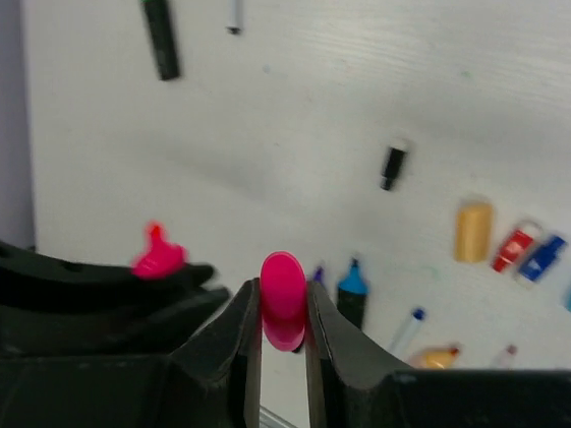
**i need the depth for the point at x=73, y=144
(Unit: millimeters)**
486 millimeters

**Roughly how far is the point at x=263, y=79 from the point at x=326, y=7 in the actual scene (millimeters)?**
76 millimeters

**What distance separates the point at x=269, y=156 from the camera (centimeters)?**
35.6 centimeters

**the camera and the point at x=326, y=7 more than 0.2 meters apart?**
yes

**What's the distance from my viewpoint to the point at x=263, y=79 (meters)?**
0.342 meters

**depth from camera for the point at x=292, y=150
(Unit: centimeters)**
34.4 centimeters

